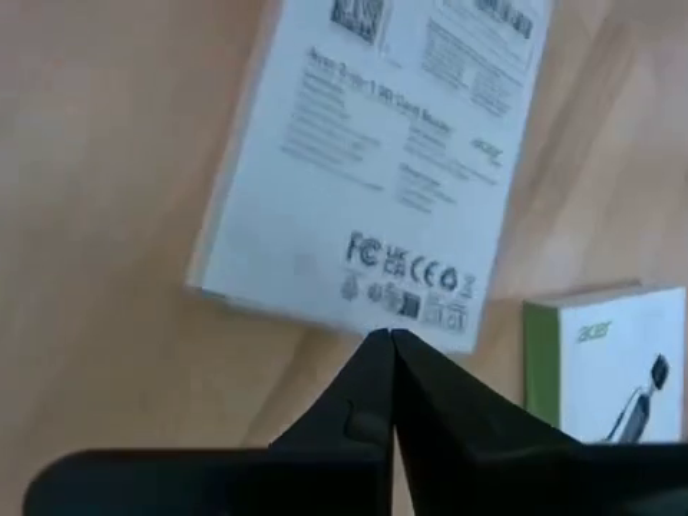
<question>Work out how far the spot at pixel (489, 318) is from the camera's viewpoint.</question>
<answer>~6 inches</answer>
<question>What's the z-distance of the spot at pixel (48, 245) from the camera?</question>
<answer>~4 inches</answer>
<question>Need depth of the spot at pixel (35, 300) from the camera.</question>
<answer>~4 inches</answer>
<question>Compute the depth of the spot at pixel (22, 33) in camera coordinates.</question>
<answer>~4 inches</answer>
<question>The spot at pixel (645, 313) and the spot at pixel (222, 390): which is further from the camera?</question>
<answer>The spot at pixel (645, 313)</answer>
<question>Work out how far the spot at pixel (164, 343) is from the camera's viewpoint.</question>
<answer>~4 inches</answer>
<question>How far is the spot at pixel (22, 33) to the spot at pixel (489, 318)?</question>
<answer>~6 inches</answer>
